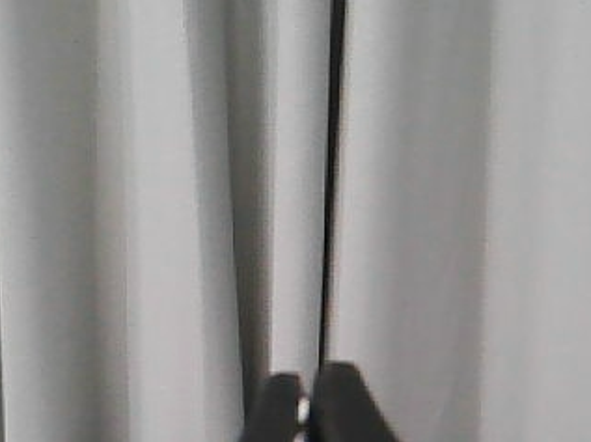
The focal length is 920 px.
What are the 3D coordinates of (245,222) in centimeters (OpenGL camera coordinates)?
(-3.9, -0.1, -71.7)

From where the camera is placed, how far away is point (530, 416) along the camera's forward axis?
70.9cm

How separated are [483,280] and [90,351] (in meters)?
0.31

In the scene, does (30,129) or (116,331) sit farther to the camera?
(116,331)

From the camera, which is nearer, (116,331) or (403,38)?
(403,38)

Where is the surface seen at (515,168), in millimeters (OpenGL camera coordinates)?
(166, 39, -689)

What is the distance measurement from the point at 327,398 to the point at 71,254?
63.3 centimetres

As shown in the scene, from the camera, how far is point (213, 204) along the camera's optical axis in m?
0.67

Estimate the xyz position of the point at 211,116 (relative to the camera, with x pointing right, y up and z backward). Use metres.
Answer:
(-0.061, 0.076, -0.666)

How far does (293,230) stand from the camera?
670 mm

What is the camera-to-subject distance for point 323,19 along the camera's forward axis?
66.0 cm

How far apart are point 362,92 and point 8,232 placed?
278 millimetres

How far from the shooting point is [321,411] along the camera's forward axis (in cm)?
10.0

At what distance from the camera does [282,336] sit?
2.239 feet

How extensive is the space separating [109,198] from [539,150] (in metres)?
0.33

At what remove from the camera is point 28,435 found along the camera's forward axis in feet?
2.34

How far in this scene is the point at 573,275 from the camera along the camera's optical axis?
0.68 metres

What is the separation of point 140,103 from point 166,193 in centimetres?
6.9

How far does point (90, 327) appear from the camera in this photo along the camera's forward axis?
2.391 ft

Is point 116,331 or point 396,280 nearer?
point 396,280

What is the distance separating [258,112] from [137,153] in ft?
0.32
